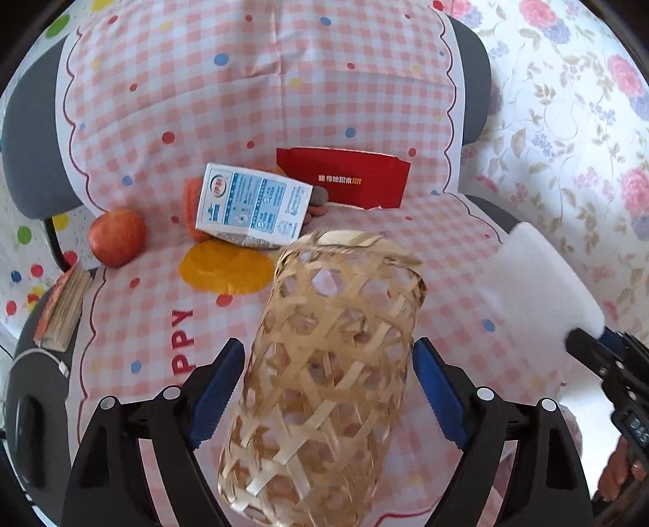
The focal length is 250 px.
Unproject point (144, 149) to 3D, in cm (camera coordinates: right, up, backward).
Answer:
(-20.0, 13.9, -19.3)

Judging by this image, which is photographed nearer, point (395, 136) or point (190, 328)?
point (190, 328)

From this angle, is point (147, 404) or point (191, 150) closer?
point (147, 404)

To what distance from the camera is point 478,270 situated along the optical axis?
257 mm

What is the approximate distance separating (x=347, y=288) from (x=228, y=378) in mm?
61

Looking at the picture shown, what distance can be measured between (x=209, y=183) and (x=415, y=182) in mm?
308

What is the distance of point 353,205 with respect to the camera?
316 millimetres

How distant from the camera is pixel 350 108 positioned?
0.26 metres

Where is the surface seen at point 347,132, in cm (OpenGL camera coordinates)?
(2.6, 18.5, -28.3)

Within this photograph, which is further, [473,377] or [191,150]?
[191,150]

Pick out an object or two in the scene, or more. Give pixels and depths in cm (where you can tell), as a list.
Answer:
- woven bamboo basket [325, 365]: 8.7 cm
- blue-and-white carton [254, 207]: 23.0 cm
- red apple [118, 237]: 20.9 cm
- flat red paper box [345, 176]: 29.1 cm
- yellow-orange peel [227, 266]: 21.9 cm
- white cable [63, 368]

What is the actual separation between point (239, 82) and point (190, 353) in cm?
25.9

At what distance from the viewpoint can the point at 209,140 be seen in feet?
0.71

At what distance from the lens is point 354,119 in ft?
0.90

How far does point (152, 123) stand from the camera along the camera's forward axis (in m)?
0.18

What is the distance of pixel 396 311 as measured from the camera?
105mm

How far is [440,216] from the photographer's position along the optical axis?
33.4 centimetres

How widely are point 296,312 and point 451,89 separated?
413 millimetres
